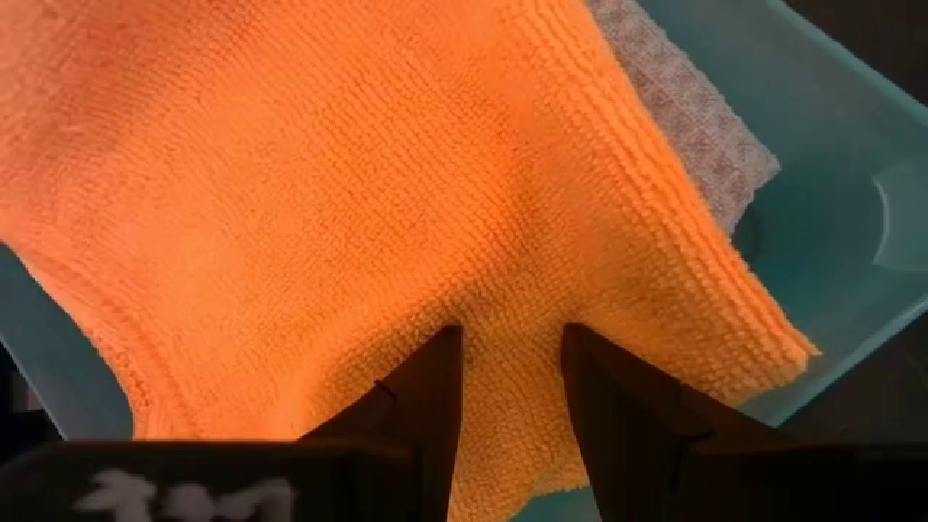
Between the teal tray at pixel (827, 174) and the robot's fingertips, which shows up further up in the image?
The teal tray at pixel (827, 174) is further up in the image.

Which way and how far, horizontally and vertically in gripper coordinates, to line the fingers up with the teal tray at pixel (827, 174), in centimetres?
It's 9.2 cm to the right and 3.3 cm up.

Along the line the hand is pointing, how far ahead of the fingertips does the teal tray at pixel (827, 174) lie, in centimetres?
About 3.7 cm along the axis.

